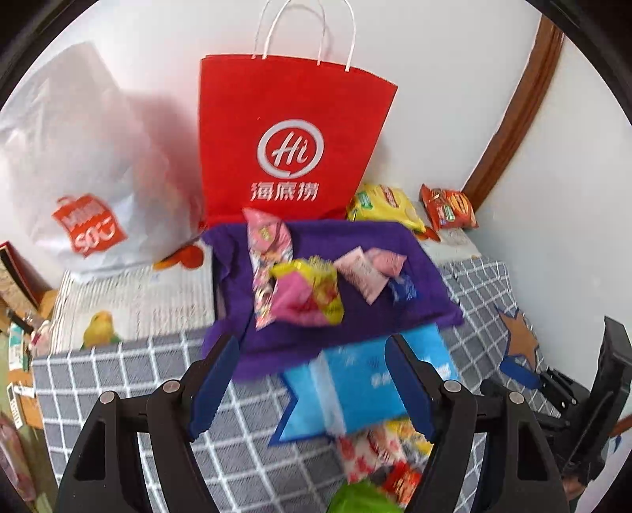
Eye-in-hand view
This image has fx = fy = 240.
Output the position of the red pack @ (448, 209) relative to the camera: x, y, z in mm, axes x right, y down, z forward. (337, -160, 514)
